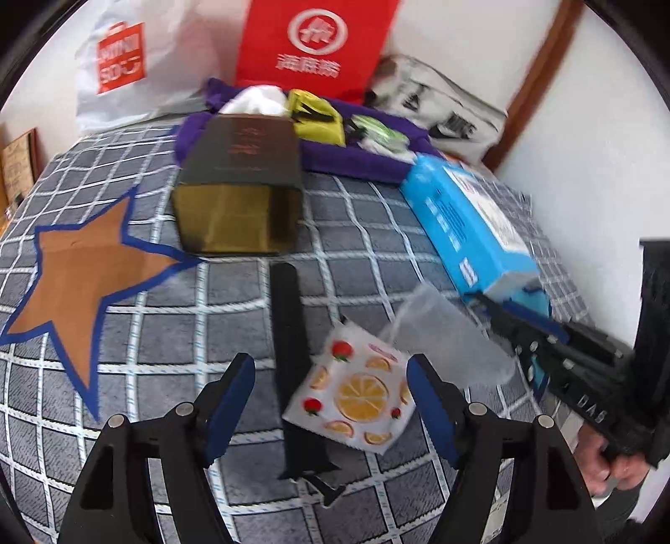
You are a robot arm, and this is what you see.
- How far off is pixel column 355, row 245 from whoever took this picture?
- 20.8 centimetres
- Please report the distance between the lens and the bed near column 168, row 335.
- 12.6 centimetres
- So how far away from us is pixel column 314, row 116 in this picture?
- 25.4 centimetres
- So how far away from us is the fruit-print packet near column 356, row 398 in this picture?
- 12.6 centimetres
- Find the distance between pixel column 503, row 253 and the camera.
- 17.7 centimetres
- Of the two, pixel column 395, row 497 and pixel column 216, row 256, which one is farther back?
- pixel column 216, row 256
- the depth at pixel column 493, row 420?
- 6.4 centimetres
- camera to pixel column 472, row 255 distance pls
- 18.7 centimetres
